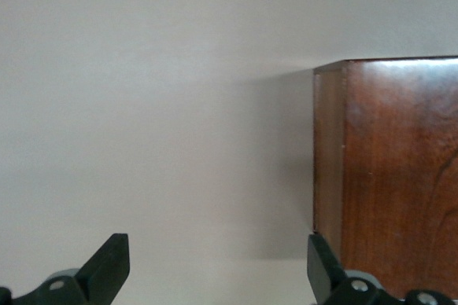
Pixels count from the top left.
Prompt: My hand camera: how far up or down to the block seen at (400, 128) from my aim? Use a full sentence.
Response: To line the gripper up with the block seen at (400, 128) in its own frame, it must move 0.051 m up.

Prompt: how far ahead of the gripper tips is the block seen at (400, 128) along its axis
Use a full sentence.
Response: Looking down the gripper's axis, the fingertips are behind the block seen at (400, 128) by 0.240 m.

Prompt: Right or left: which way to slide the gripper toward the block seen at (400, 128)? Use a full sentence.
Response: Measured against the claw, the block seen at (400, 128) lies right.

